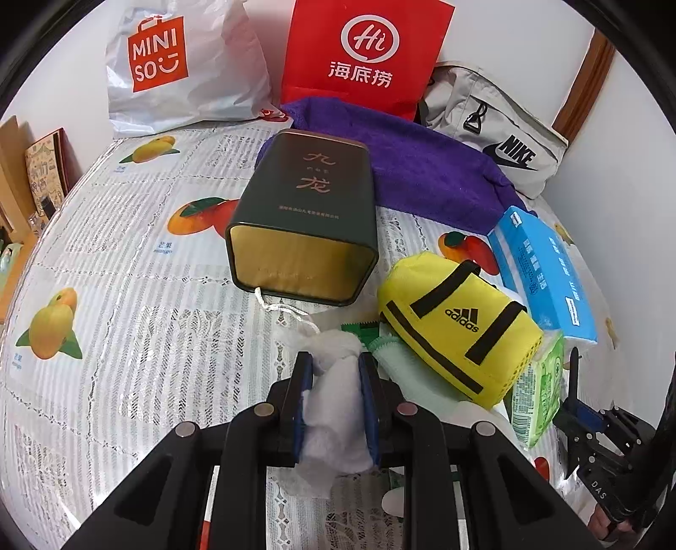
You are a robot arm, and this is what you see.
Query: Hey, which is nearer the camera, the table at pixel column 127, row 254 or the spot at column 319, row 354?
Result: The spot at column 319, row 354
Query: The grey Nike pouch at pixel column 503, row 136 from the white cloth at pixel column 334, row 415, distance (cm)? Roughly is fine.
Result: Approximately 50 centimetres
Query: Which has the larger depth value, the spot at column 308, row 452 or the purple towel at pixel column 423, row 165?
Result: The purple towel at pixel column 423, row 165
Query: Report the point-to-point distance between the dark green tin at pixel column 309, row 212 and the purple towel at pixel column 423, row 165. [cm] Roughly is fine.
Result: Approximately 27 centimetres
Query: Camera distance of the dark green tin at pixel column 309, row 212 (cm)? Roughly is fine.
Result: Approximately 13 centimetres
